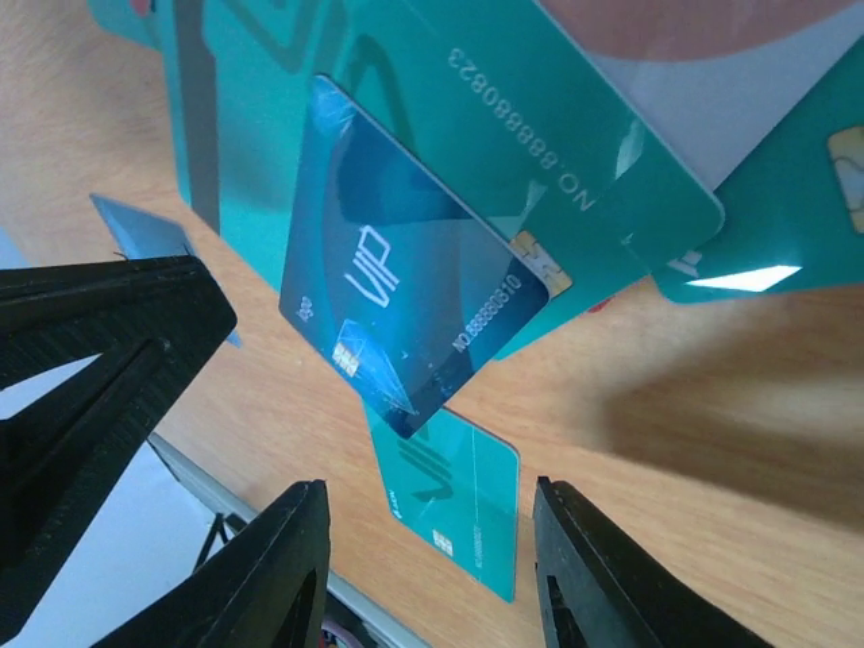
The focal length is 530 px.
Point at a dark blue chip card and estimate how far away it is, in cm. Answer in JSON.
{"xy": [402, 289], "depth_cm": 10.9}
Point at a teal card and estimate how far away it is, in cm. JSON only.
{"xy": [451, 475], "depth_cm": 14.9}
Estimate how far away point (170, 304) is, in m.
0.103
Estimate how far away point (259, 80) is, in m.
0.101
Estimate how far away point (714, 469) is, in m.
0.084
